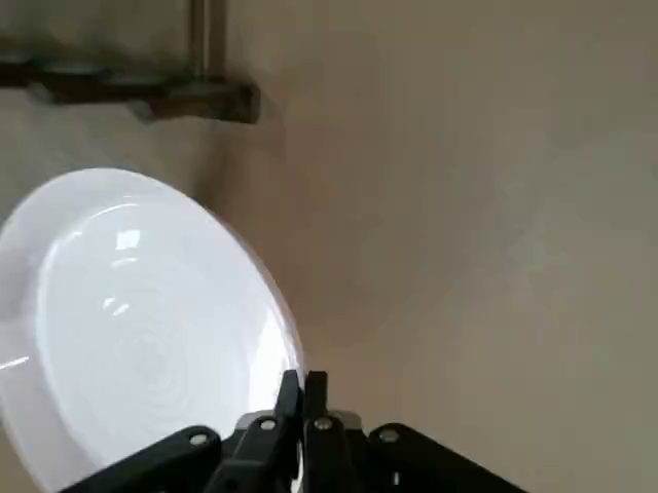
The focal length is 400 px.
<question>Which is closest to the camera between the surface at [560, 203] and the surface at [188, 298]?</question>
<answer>the surface at [188, 298]</answer>
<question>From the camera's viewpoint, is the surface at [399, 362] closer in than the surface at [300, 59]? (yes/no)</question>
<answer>no</answer>
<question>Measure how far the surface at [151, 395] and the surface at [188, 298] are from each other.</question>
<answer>about 5.8 cm</answer>
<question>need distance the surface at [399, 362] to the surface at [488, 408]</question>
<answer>about 8.9 cm</answer>
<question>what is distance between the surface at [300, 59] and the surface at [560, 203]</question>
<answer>about 19.1 cm</answer>
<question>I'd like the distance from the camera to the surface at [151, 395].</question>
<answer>about 19.2 cm</answer>
